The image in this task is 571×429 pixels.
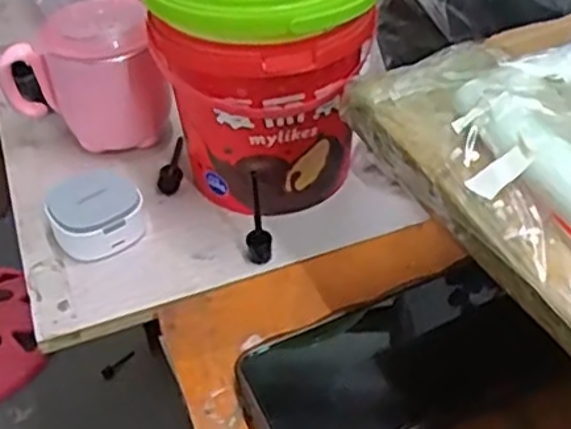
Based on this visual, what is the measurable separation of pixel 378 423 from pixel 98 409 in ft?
3.17

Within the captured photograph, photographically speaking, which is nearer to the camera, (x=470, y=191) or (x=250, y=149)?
(x=470, y=191)

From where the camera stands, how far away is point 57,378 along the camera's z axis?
4.185 feet

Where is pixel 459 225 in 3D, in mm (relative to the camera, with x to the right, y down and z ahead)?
(66, 4, 292)

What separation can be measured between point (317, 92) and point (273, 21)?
56 millimetres

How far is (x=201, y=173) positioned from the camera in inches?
18.96

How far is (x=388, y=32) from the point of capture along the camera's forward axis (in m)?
0.50

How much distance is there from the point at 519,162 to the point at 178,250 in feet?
0.80

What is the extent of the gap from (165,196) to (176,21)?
135mm

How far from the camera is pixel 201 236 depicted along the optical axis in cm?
47.4

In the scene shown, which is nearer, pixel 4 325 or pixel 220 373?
pixel 220 373

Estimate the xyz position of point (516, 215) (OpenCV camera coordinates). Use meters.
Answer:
(0.083, 0.000, 0.276)

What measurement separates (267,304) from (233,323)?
0.85 inches

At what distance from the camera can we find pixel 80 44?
0.48 meters

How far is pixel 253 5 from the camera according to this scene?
0.38 metres

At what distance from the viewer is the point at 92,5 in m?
0.49

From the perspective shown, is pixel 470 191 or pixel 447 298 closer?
pixel 470 191

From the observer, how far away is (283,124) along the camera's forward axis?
43.6 centimetres

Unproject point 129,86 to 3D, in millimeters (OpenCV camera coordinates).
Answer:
(-106, -88, 521)

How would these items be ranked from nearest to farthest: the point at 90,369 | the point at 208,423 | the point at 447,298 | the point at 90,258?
the point at 208,423
the point at 90,258
the point at 447,298
the point at 90,369

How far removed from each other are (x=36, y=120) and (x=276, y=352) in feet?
0.90

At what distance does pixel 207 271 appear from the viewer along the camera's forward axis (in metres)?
0.45

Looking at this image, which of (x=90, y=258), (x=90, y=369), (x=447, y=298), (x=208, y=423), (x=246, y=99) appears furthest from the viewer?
(x=90, y=369)
